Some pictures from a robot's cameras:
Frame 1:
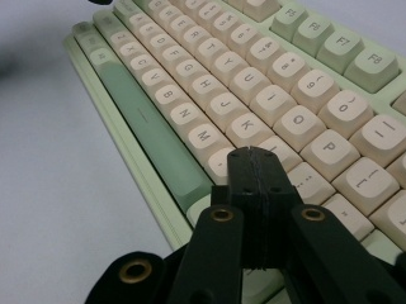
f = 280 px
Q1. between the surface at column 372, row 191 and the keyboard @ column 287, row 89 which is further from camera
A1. The keyboard @ column 287, row 89

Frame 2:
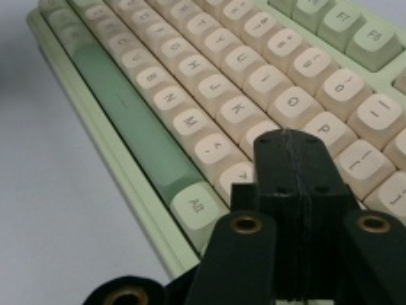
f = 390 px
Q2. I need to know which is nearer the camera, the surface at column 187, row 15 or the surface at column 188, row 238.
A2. The surface at column 188, row 238

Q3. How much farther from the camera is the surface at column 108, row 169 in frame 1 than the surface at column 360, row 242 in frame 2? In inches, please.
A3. 4.5 in

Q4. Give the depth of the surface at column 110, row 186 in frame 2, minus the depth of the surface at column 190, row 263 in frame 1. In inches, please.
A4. 5.7 in

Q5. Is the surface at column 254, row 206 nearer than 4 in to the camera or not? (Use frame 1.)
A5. Yes

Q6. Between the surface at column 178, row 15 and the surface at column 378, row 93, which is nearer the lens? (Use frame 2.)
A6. The surface at column 378, row 93

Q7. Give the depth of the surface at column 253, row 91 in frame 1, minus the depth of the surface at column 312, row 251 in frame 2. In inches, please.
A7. 2.6 in

